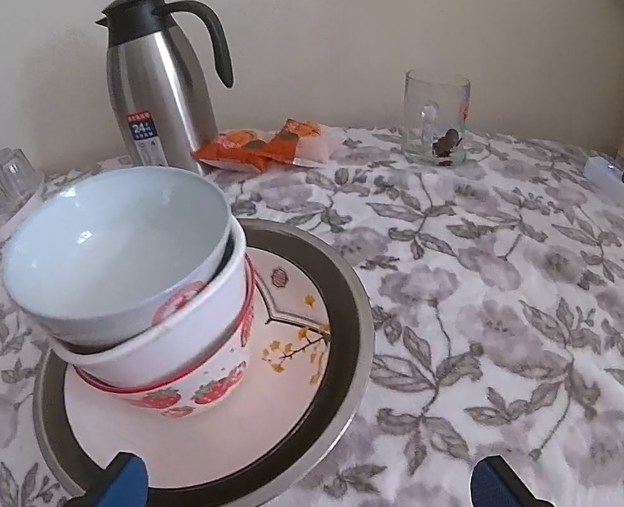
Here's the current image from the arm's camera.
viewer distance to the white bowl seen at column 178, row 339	15.0 centimeters
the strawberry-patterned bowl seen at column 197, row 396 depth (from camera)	18.1 centimeters
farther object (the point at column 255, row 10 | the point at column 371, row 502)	the point at column 255, row 10
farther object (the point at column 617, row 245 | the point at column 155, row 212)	the point at column 617, row 245
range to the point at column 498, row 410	22.9 centimeters
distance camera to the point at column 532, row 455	19.9 centimeters
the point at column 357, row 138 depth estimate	54.6 centimeters
